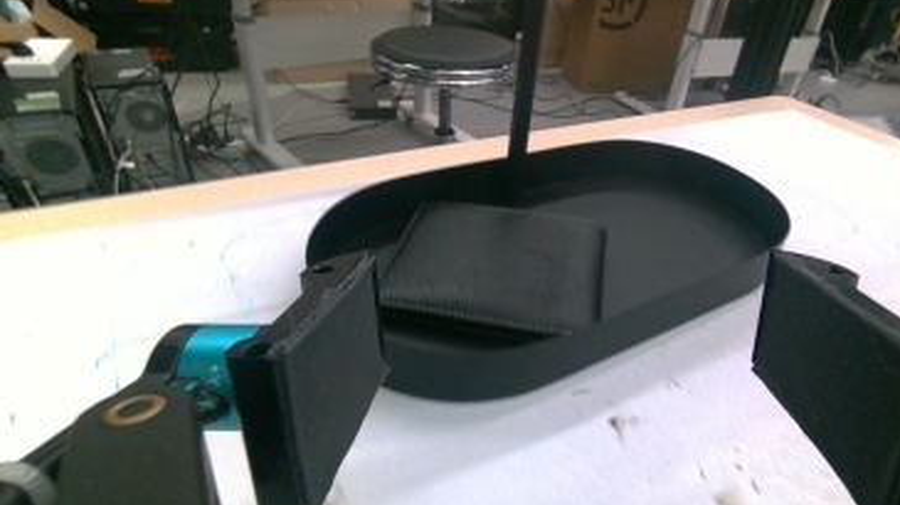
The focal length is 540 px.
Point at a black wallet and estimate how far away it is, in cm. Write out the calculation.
Position in the image: (491, 272)
Opposite edges: (390, 260), (601, 283)
Apparent span = √((601 - 390)² + (283 - 260)²) = 212 px
Physical span ≈ 11.1 cm
Distance = focal length × physical span / apparent span = 540 × 11.1 / 212 = 28.3 cm
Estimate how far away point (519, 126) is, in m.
0.328
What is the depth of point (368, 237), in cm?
31.1
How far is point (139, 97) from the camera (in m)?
1.278
